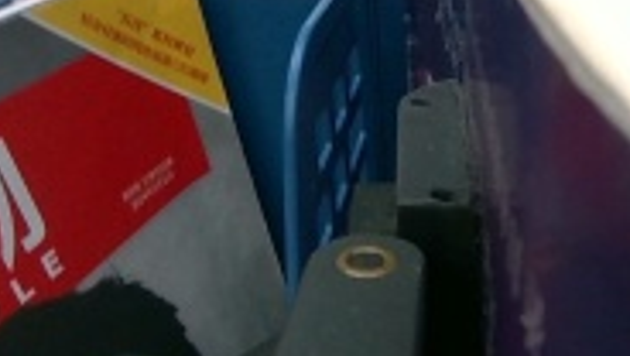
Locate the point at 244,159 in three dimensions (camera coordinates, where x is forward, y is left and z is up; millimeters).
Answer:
(244, 21, 7)

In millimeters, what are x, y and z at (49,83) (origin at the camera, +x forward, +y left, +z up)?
(188, 63, 23)

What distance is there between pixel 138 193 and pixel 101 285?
1.03 inches

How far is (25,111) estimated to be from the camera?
0.18 meters

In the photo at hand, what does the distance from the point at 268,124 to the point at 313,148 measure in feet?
0.26

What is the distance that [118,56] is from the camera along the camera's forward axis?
20.5 centimetres

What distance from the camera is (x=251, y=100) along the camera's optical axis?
0.781ft

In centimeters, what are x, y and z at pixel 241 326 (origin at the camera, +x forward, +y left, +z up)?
(24.5, 2.2, -4.6)

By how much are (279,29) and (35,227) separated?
0.09 metres

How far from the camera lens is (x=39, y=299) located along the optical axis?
0.19 metres

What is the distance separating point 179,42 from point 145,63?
12mm

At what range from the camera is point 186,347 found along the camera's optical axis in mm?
225

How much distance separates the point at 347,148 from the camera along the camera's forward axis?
0.649ft

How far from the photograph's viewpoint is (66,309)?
0.631 feet

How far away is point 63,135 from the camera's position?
0.19 metres

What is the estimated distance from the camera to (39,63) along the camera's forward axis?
0.19 m

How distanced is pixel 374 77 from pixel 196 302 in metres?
0.08
